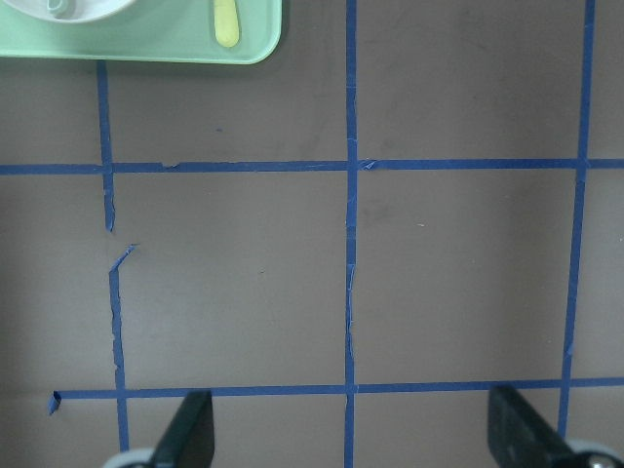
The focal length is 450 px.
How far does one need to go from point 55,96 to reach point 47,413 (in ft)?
1.117

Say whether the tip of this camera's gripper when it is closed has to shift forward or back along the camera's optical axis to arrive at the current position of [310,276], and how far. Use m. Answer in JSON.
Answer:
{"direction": "forward", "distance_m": 0.321}

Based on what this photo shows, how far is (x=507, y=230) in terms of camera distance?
0.481 meters

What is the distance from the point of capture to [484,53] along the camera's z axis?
1.476ft

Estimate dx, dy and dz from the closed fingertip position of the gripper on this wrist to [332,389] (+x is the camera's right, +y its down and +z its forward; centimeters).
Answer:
(1.0, 11.3, 34.3)

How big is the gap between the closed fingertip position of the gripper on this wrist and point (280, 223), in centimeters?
32.2

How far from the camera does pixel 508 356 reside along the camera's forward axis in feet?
1.654

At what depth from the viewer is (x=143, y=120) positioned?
17.69 inches

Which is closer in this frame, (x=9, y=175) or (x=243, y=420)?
(x=9, y=175)

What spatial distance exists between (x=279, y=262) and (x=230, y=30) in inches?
9.19

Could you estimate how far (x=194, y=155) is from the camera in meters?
0.457

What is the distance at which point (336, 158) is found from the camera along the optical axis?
46.2 cm

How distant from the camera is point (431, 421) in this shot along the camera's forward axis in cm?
51.4

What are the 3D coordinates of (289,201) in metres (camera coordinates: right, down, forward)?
(-0.025, -0.035, 0.467)

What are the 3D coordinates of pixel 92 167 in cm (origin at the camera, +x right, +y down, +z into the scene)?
(-22.3, -6.9, 45.5)

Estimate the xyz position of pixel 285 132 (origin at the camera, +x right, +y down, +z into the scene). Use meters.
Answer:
(-0.028, -0.104, 0.456)

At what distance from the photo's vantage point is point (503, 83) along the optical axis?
0.456 m

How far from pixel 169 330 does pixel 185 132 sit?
209 mm

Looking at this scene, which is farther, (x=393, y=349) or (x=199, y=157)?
(x=393, y=349)

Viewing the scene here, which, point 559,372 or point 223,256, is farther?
point 559,372

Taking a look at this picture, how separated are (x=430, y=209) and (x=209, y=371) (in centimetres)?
29.6

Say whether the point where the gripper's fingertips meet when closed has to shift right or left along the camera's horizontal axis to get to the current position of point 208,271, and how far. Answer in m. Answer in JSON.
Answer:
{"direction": "left", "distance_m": 0.123}

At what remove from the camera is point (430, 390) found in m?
0.508

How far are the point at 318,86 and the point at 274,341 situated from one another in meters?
0.271

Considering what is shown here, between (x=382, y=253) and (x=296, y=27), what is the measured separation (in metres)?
0.242
